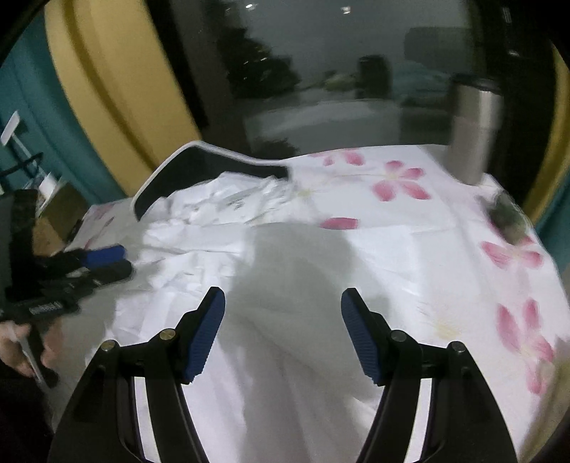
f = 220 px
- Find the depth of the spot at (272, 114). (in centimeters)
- Roughly 47.5 cm
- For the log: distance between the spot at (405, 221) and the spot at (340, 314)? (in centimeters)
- Roughly 13.0 cm
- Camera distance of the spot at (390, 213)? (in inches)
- Roughly 9.0 in
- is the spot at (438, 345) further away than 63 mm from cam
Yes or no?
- Yes
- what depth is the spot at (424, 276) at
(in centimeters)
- Roughly 16.2 cm
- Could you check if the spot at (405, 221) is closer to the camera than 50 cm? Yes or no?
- Yes
